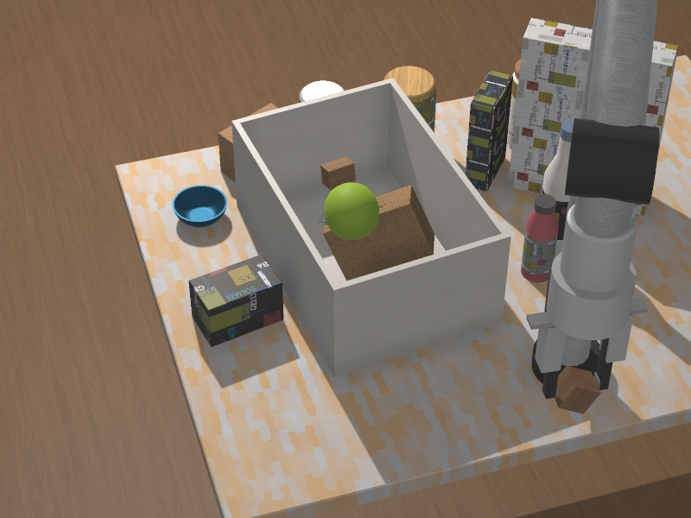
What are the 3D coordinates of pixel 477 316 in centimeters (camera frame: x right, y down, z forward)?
(18.5, 8.1, 216.9)

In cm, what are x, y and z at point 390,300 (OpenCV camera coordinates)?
(6.1, 5.5, 206.9)

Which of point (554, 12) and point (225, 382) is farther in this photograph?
point (554, 12)

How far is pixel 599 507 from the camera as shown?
2.757 meters

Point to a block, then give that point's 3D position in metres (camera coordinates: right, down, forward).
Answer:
[338, 173], at (-0.011, -0.123, 2.220)

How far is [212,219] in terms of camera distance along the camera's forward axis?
2.314 m

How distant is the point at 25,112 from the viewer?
3.557 m

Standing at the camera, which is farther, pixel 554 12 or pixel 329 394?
pixel 554 12

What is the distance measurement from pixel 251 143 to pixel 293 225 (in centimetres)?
17.9

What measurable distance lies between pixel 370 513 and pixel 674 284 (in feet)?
2.538

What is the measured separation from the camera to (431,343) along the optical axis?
2167mm

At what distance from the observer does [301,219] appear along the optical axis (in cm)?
235.3

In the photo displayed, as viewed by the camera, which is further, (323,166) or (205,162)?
(205,162)

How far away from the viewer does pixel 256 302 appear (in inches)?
84.76

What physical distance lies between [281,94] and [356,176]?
1221mm

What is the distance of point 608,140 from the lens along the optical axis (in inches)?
56.33

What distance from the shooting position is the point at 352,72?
366.8cm

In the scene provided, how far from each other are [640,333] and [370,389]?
0.399m
